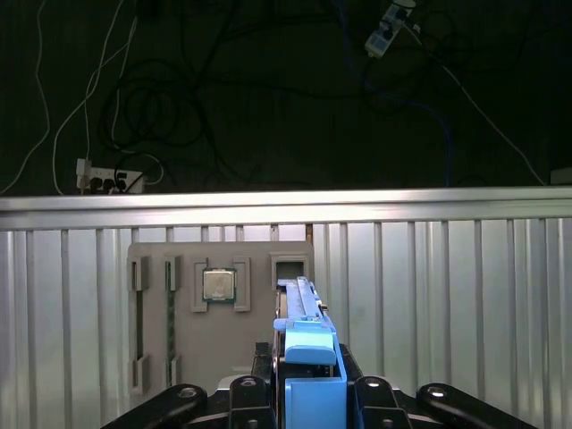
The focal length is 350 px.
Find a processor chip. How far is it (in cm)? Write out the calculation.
Position in the image: (219, 286)
Opposite edges: (203, 285), (235, 285)
Span in pixels = 235 − 203 = 32 px
True span ≈ 3.5 cm
Depth = focal length × true span / span in pixels = 350 × 3.5 / 32 = 38.3 cm
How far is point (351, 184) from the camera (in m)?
1.237
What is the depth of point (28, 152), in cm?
123.1
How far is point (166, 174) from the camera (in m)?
1.230
